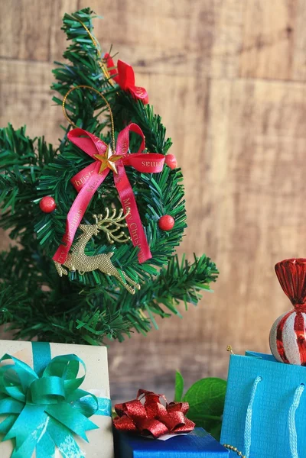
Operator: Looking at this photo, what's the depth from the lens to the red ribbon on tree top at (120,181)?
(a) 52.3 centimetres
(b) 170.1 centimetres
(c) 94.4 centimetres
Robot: (a) 52.3 centimetres
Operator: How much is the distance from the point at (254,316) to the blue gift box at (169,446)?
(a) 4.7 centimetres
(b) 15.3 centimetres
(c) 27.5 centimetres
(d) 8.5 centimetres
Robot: (c) 27.5 centimetres
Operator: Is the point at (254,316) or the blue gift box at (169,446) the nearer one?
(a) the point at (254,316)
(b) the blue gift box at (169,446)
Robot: (b) the blue gift box at (169,446)
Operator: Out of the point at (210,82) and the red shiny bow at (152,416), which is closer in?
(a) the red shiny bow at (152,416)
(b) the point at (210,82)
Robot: (a) the red shiny bow at (152,416)
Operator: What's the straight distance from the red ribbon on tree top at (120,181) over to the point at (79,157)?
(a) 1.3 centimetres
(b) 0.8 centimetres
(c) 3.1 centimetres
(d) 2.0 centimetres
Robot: (c) 3.1 centimetres
